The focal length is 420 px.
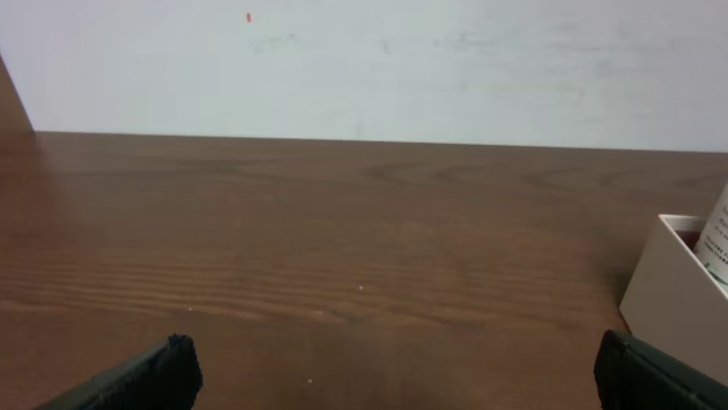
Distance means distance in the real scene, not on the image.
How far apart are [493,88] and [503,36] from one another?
67mm

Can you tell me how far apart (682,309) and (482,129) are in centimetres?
39.0

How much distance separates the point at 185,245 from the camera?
410 millimetres

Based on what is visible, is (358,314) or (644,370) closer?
(644,370)

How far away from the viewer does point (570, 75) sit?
542mm

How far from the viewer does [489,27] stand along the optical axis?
1.706ft

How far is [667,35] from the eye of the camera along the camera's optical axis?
0.504m

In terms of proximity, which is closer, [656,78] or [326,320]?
[326,320]

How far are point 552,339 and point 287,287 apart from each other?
21.3 cm

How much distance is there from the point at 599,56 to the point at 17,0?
0.748m

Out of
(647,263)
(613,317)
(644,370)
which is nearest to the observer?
(644,370)

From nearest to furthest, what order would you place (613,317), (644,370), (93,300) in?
(644,370)
(613,317)
(93,300)

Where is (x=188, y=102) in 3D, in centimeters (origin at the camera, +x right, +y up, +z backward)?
(-24.9, 14.6, -61.1)

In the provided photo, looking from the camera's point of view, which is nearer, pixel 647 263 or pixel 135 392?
pixel 135 392

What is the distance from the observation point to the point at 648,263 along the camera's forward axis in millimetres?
285

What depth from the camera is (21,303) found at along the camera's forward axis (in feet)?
1.136

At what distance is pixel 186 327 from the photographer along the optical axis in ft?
1.050

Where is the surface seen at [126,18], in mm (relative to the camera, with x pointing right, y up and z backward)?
(-306, 240, -554)

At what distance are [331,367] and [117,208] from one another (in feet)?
1.058

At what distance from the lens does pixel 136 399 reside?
3.06 inches

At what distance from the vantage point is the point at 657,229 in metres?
0.276

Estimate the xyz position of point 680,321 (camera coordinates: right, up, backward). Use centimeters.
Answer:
(19.5, -7.2, -24.5)

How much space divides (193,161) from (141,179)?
0.221 ft
